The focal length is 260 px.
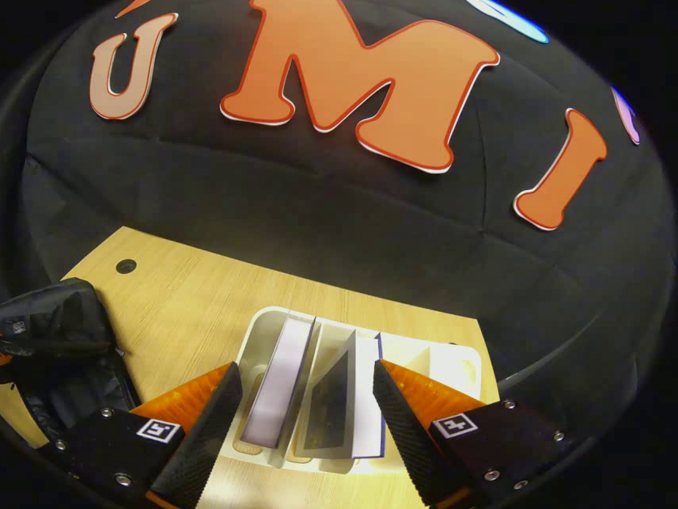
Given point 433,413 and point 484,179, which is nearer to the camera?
point 433,413

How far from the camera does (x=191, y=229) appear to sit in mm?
532

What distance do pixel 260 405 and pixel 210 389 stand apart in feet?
0.323

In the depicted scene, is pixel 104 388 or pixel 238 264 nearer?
pixel 104 388

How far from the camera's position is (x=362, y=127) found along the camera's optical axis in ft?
1.157

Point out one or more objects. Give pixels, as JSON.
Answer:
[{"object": "bookshelf", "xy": [248, 328]}]

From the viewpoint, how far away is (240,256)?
0.581 meters

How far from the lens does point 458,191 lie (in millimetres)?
415

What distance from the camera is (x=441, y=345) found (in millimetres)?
318

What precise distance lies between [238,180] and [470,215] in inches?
17.74

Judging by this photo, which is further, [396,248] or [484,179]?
[396,248]

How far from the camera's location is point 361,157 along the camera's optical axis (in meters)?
0.392

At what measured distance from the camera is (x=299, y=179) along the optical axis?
42.9cm

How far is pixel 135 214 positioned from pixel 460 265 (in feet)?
2.690

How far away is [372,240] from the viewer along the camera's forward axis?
20.15 inches

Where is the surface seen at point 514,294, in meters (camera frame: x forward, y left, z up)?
(0.593, -0.511, -0.120)

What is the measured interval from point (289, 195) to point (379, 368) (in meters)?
0.390

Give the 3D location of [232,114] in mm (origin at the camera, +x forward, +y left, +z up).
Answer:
(338, 166, 270)
